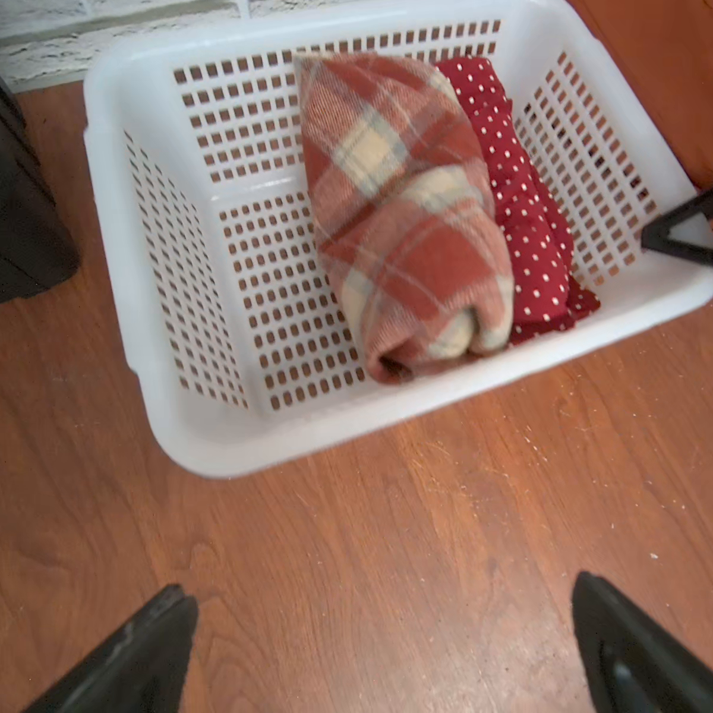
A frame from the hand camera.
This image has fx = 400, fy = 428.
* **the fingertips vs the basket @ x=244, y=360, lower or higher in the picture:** Lower
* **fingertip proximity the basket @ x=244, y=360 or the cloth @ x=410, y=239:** The cloth
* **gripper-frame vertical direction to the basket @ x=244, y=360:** Down
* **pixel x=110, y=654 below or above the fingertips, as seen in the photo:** Below
